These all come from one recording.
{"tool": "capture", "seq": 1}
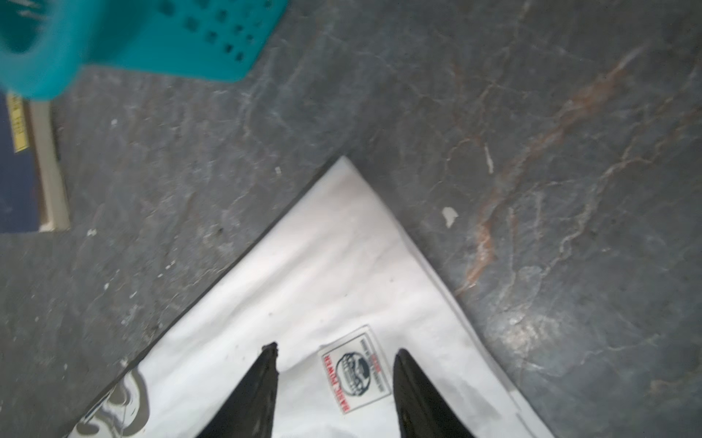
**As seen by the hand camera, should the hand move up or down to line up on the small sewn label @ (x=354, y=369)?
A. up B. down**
B

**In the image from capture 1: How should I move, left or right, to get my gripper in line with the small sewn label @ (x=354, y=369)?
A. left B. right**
B

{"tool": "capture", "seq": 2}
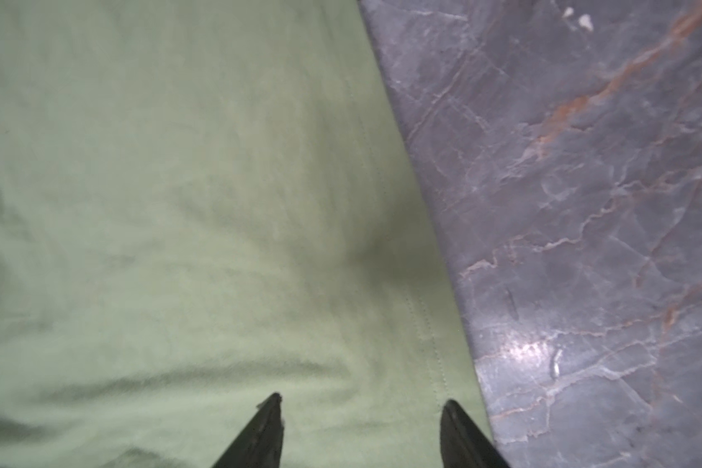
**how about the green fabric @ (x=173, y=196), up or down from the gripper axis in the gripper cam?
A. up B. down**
A

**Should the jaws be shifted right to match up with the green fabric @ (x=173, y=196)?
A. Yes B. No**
B

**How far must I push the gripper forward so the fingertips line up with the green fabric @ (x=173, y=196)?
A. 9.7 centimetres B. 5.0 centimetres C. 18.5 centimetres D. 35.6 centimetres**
A

